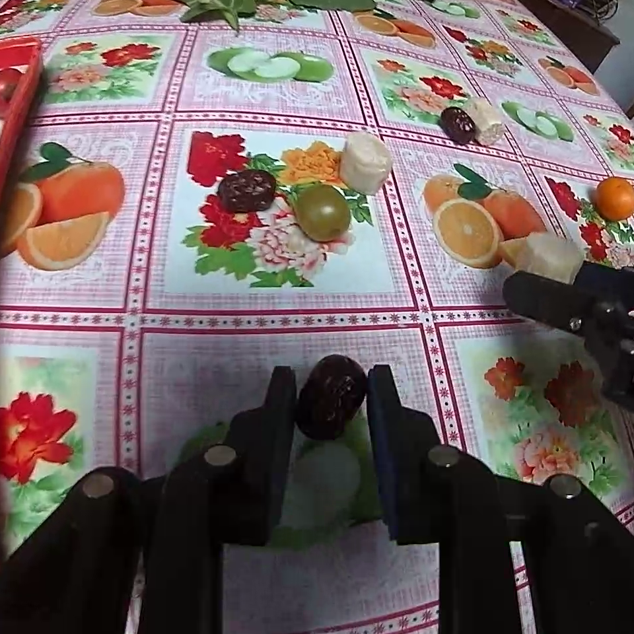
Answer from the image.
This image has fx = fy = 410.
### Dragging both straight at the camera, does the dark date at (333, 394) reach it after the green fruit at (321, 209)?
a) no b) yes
a

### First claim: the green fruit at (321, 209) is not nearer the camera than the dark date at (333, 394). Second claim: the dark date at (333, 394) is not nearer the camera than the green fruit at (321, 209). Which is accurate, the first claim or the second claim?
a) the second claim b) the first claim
b

